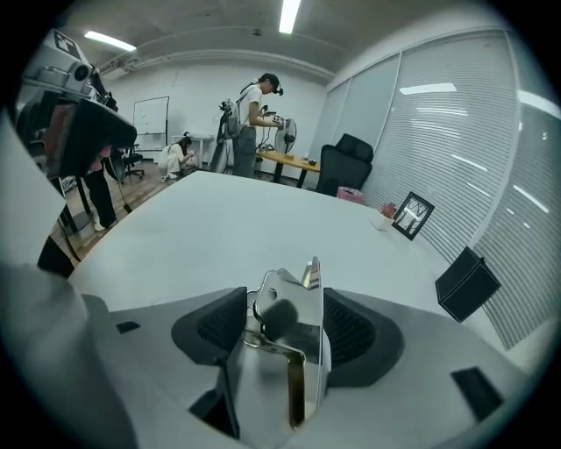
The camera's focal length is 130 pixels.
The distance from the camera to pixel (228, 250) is sixteen centimetres.
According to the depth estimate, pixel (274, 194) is thirty-seven centimetres from the camera.
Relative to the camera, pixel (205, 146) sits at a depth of two hundred sixty-nine centimetres.
